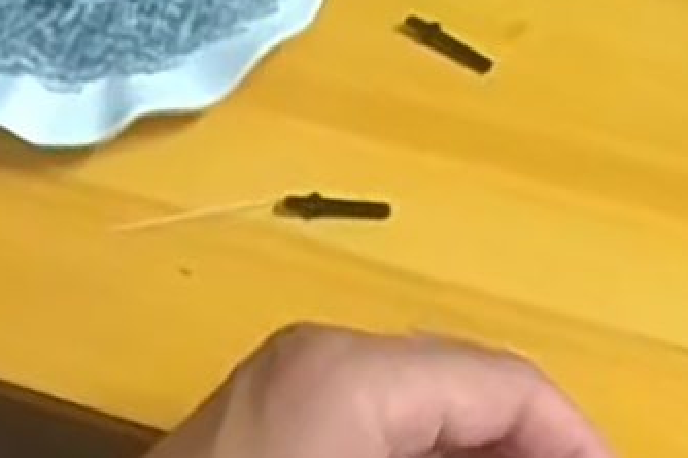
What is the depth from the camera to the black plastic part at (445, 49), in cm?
51.2
